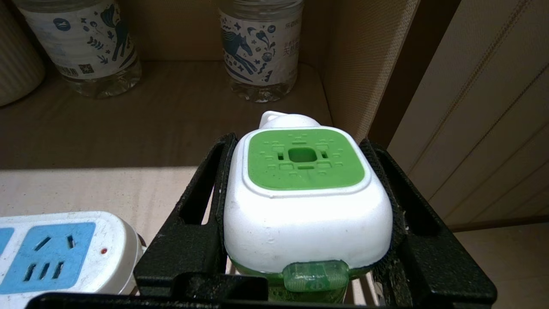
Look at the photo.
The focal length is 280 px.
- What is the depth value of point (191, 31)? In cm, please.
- 31.5 centimeters.
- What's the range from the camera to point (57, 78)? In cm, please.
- 32.1 centimeters.
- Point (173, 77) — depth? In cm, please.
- Roughly 32.1 centimeters from the viewpoint.
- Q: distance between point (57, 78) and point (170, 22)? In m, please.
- About 0.149 meters apart.
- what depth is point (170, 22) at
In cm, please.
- Maybe 30.6 centimeters.
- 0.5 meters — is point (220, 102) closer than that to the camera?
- yes
